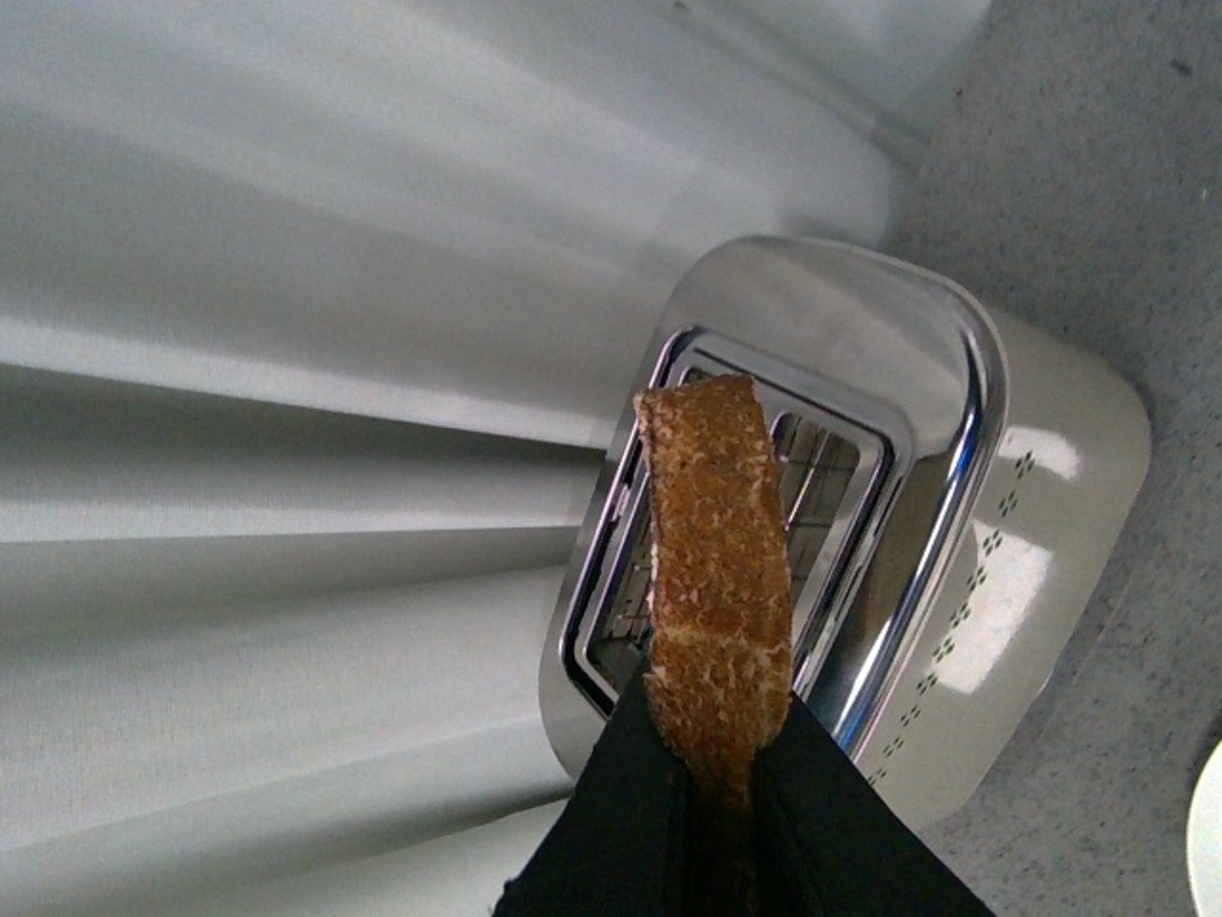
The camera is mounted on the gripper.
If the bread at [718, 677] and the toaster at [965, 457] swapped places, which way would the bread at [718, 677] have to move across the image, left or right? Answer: right
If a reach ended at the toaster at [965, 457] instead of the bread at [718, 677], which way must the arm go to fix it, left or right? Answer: left
